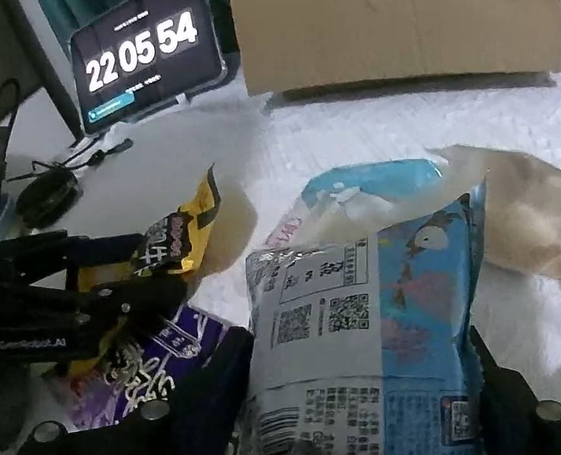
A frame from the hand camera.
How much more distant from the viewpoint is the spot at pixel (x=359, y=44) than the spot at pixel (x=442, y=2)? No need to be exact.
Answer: 0.04 m
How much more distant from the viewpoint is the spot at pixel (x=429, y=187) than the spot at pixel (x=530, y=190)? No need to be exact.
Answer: 0.03 m
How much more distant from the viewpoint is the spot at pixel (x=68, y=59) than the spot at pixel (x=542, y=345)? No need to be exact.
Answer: 0.47 m
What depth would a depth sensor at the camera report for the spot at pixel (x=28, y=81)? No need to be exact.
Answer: 0.55 m
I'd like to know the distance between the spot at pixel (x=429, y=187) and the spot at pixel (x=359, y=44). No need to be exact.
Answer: 0.16 m
